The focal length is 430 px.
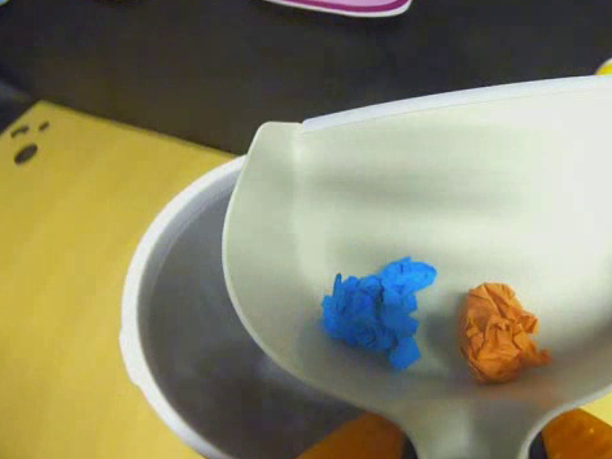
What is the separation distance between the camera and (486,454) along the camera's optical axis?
0.299 feet

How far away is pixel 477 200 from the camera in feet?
0.534

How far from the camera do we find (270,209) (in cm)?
20.3

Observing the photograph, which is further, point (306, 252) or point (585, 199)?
point (306, 252)

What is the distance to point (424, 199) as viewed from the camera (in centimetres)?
17.7

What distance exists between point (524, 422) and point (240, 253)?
0.132 meters

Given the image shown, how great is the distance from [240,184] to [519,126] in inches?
5.14

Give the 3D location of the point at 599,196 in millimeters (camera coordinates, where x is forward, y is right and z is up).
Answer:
(133, 114, 15)

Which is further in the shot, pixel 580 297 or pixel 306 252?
pixel 306 252

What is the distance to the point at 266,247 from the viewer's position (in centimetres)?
19.3

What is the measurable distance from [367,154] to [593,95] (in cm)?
11.0

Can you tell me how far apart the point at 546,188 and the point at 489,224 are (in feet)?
0.098

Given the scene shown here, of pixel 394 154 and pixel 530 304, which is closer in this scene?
pixel 530 304

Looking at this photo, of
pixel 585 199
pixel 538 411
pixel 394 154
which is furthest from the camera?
pixel 394 154

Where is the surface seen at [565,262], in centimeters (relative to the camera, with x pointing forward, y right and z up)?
(13.6, 9.8, -1.6)

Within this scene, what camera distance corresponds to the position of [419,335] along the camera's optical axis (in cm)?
16.0

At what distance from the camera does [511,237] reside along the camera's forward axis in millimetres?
151

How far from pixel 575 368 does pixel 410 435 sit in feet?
0.209

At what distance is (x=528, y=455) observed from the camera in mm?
86

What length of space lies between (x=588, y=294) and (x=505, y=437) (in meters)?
0.073

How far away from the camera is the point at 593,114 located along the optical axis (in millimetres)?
137

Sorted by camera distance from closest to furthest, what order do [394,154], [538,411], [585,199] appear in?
[538,411] → [585,199] → [394,154]

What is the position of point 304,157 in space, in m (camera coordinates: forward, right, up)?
(0.216, -0.002, 0.042)
